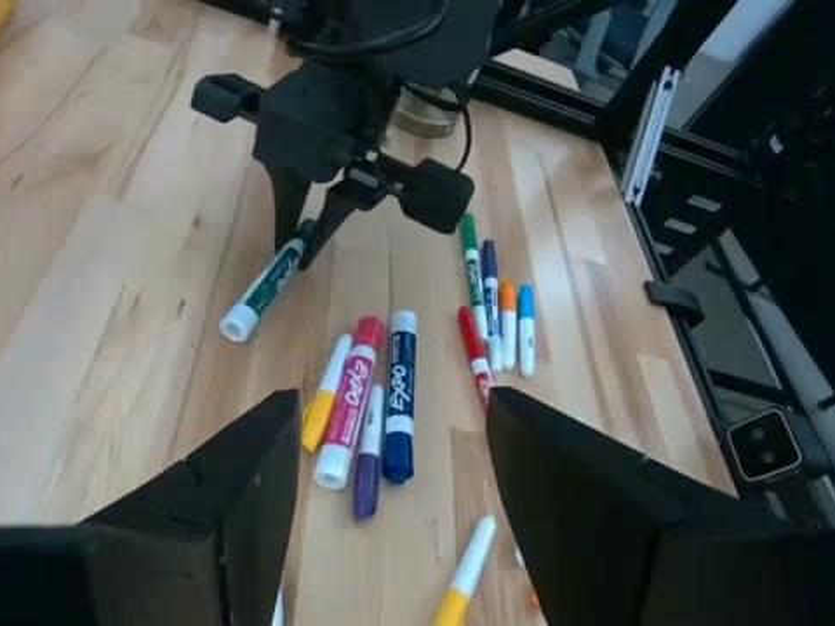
In the camera image, does the green marker at (267, 286) fail to be on the gripper's left?
(A) yes
(B) no
Answer: B
Which way should the green marker at (267, 286) slide to reach the farther side edge of the photo, left or right?
(A) right
(B) left
Answer: A
If a horizontal line sweeps down the photo from its top edge, which would it touch first, the markers at (371, 409) or the green marker at (267, 286)?
(A) the markers
(B) the green marker
Answer: B
